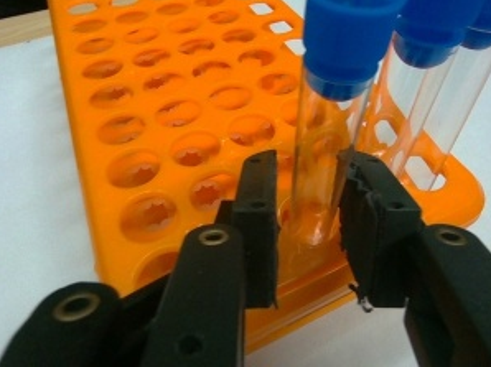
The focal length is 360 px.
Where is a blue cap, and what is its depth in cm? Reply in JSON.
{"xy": [338, 27], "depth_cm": 4.9}
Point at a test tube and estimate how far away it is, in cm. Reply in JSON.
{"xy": [360, 18], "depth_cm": 4.8}
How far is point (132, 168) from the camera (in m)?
0.128
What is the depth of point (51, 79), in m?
0.239
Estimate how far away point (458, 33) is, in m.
0.063
